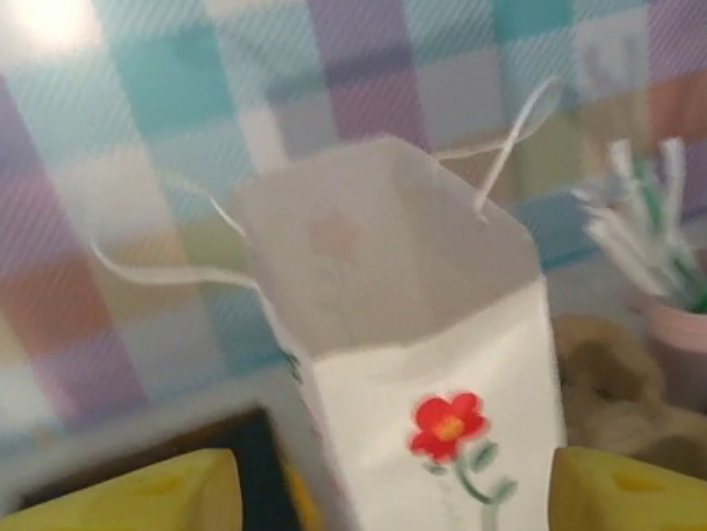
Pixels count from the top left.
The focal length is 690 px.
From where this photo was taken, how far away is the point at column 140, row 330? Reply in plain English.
Approximately 71.7 centimetres.
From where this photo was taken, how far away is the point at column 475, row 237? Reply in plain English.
Approximately 37.4 centimetres.
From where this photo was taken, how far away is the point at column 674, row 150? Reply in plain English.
Approximately 47.2 centimetres.
